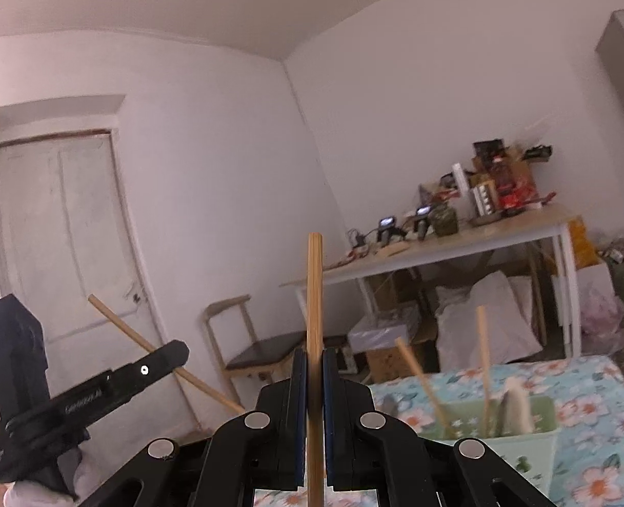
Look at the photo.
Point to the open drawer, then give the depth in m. I can't find the open drawer in this picture.
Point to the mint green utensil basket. [506, 438]
